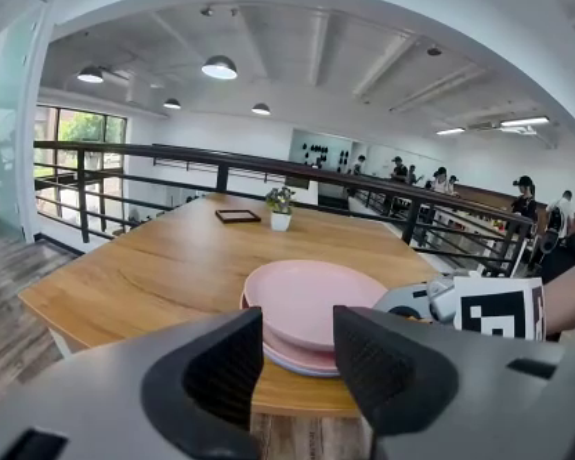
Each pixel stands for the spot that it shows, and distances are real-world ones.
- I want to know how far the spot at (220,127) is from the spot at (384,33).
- Best guess: 5.04 metres.
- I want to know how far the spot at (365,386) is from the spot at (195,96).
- Best guess: 7.28 metres.
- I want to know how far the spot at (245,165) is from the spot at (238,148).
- Best guess: 5.47 metres.
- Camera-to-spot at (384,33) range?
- The camera is 2.51 metres from the spot at (384,33).
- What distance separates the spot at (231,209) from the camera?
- About 0.89 metres from the camera.
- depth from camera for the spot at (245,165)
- 1.18 metres.
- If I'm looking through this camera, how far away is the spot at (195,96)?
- Maybe 5.34 metres.
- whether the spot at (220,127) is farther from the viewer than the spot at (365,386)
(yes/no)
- yes
